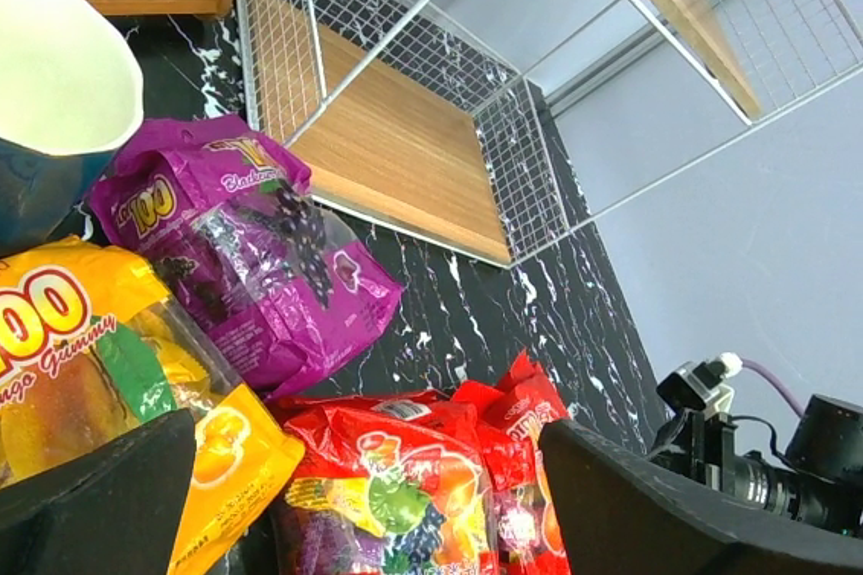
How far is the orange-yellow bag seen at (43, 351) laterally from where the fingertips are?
5.0in to the left or so.

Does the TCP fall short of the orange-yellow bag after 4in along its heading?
no

